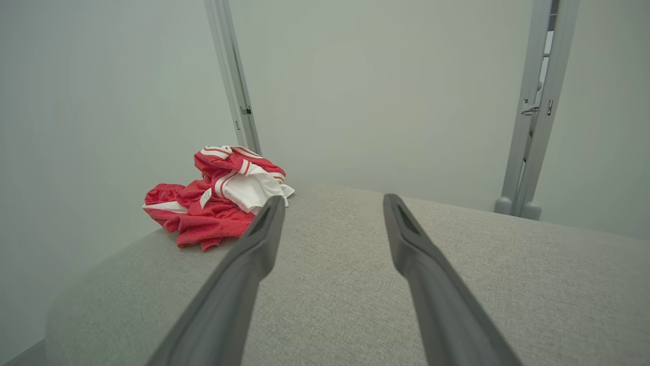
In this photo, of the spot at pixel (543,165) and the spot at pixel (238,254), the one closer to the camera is the spot at pixel (238,254).
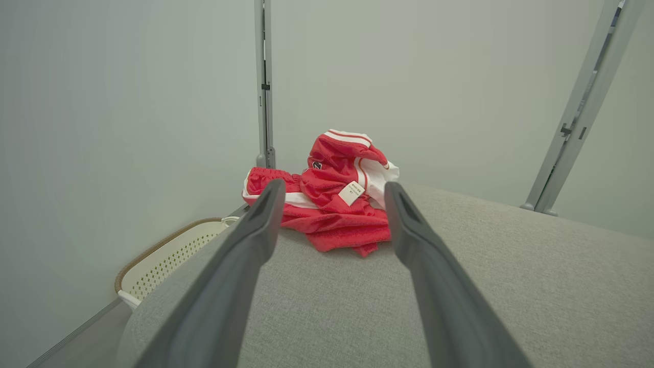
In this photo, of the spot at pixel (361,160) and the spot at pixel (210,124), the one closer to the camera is the spot at pixel (361,160).
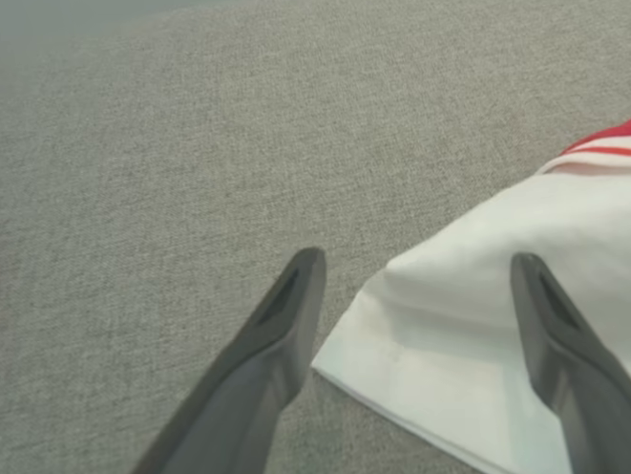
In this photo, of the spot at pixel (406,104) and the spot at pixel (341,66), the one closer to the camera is the spot at pixel (406,104).
